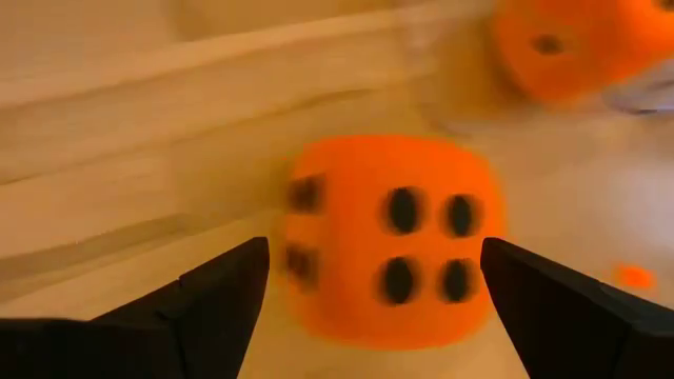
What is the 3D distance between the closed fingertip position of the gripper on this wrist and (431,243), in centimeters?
5.7

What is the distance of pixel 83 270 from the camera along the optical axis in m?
0.168

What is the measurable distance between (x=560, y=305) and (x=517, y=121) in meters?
0.274

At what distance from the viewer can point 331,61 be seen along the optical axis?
22.9 centimetres

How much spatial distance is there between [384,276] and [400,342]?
31 millimetres

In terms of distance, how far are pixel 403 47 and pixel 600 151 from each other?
10.28 inches

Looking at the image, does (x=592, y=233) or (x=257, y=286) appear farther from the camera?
(x=592, y=233)

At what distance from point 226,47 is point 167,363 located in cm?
18.7

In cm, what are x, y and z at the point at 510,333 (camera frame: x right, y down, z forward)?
(4.6, 3.8, 9.2)

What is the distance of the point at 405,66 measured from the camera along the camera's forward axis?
255 mm

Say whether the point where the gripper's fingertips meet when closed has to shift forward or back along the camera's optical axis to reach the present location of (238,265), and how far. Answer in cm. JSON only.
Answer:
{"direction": "back", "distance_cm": 2.6}

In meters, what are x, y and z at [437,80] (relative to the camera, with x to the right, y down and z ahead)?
(0.077, -0.089, 0.268)

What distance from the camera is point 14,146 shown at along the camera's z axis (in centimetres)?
15.8

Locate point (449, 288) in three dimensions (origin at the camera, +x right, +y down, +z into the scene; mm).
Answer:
(51, 45, 159)

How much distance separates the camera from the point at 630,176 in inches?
14.96

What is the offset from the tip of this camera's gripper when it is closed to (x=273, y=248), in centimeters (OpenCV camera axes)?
(-5.1, 1.5, 9.8)

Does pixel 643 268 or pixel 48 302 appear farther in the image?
pixel 643 268

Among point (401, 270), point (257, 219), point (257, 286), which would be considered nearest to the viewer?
point (257, 286)

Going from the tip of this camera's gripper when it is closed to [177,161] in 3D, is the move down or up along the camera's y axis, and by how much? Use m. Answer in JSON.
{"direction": "up", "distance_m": 0.036}

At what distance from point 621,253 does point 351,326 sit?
37.6cm

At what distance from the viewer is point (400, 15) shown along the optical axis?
0.835ft

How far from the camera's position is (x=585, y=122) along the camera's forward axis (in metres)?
0.351

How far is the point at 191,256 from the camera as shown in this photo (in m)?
0.188

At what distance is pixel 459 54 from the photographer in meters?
0.279

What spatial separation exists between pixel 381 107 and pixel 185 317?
20.9 centimetres

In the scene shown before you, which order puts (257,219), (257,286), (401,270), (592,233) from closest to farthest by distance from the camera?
(257,286) < (401,270) < (257,219) < (592,233)

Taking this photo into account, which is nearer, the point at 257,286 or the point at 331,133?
the point at 257,286
